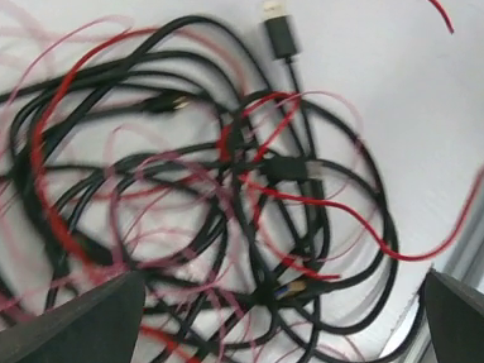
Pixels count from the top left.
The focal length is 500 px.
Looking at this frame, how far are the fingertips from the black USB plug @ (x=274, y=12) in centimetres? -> 25.3
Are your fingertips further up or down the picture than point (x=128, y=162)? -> down
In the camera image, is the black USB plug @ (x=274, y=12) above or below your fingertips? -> above
